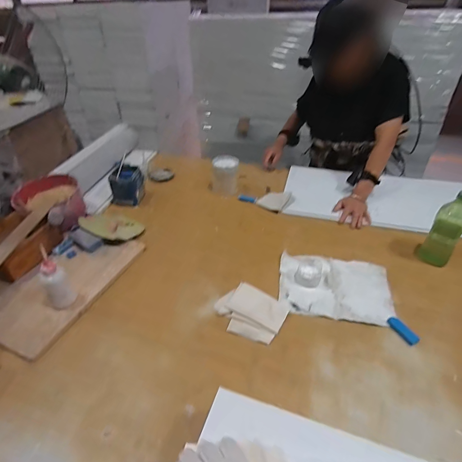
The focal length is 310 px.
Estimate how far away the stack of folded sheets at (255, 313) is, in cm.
72.4
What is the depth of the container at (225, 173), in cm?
115.8
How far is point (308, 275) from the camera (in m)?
0.80
